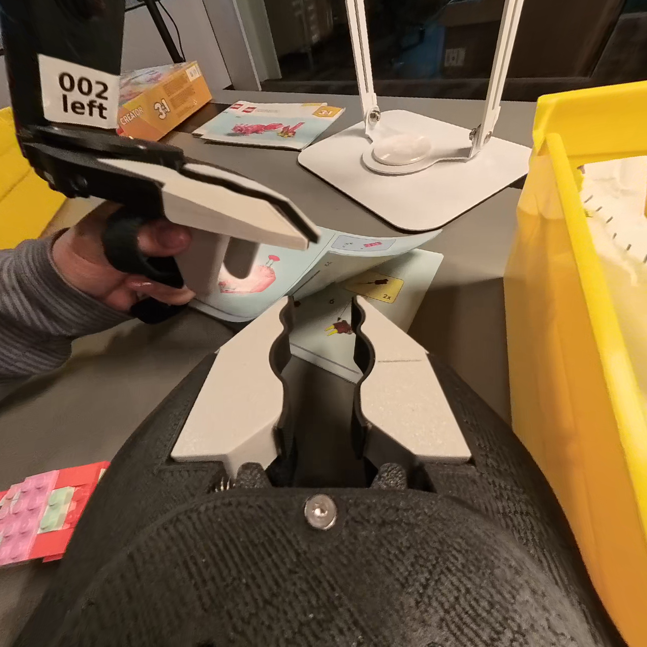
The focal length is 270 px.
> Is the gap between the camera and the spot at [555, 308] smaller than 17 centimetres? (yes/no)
yes
